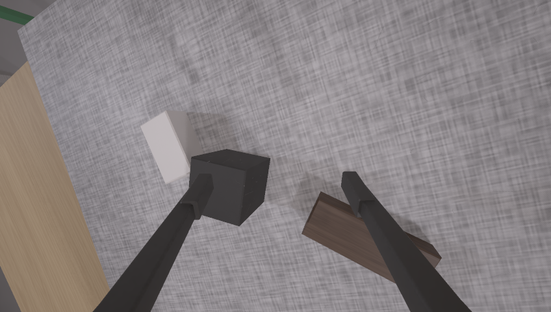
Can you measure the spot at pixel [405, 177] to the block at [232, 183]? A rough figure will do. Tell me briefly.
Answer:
Somewhere around 0.11 metres.
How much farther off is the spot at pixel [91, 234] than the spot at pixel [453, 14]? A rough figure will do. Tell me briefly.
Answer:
0.11 metres behind.
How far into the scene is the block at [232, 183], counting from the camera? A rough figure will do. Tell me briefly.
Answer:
Roughly 0.14 metres.
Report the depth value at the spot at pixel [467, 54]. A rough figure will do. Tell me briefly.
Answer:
0.13 metres or so.
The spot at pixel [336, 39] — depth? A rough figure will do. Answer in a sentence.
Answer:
That's 0.15 metres.
